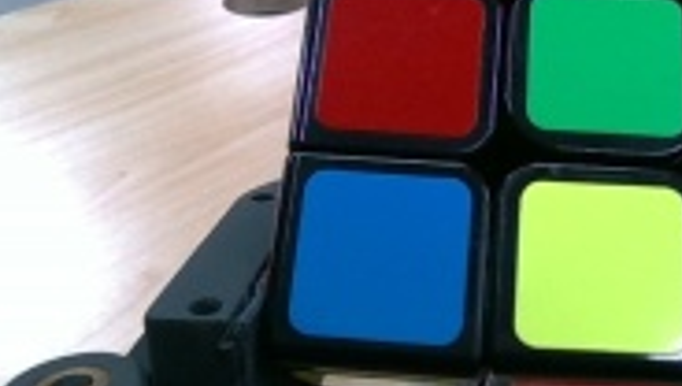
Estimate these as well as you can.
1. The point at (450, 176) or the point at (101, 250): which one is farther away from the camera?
the point at (101, 250)
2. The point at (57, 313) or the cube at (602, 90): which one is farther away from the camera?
the point at (57, 313)
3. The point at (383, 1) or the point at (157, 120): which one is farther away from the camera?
the point at (157, 120)
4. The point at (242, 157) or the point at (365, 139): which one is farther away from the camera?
the point at (242, 157)
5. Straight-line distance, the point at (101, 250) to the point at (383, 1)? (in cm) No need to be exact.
Looks like 23 centimeters.
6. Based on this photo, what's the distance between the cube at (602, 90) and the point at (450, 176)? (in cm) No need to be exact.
Looks like 2 centimeters.
